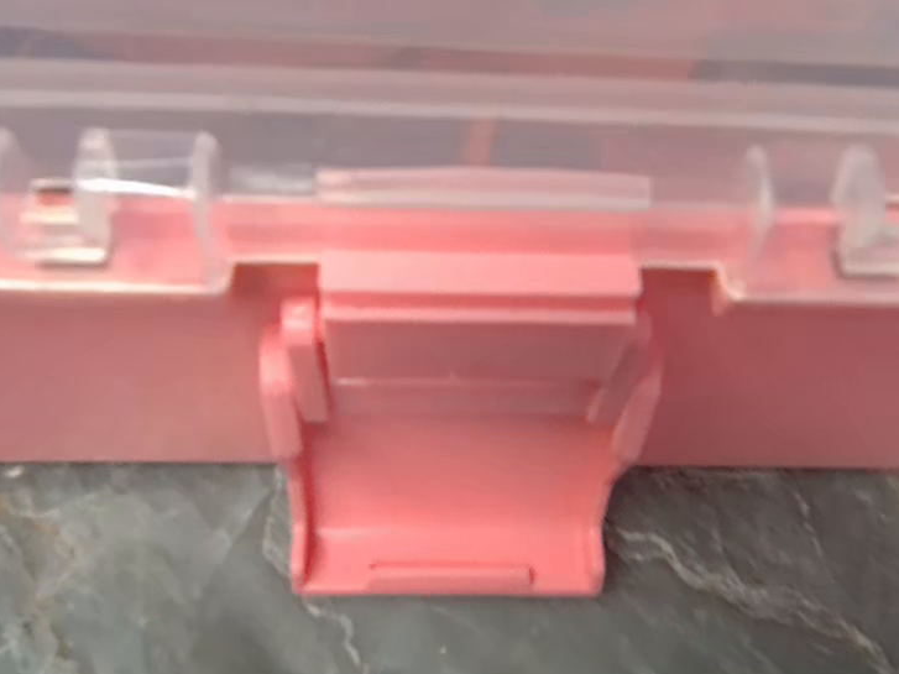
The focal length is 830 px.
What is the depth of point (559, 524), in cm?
13.1
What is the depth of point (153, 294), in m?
0.08
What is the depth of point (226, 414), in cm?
12.0
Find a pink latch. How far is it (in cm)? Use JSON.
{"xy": [459, 380], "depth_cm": 9.1}
